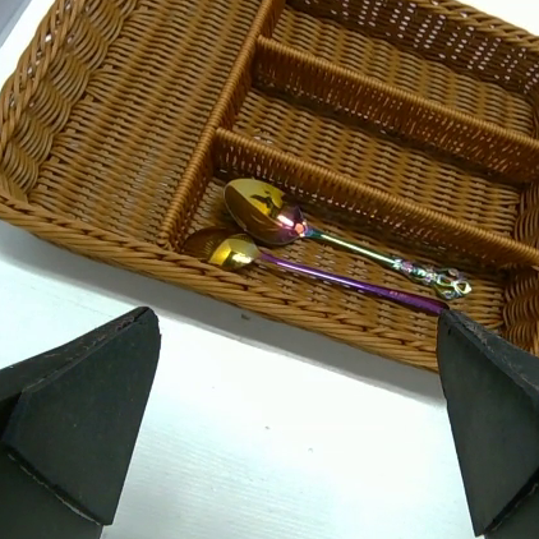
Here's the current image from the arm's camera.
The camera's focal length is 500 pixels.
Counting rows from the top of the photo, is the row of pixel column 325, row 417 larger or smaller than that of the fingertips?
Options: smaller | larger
larger
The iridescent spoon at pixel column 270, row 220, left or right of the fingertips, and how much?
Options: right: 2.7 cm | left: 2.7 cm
left: 2.7 cm
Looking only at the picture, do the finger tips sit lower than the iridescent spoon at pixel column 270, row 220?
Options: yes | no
yes
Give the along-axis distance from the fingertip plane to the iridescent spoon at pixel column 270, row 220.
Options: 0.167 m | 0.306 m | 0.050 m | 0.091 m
0.167 m
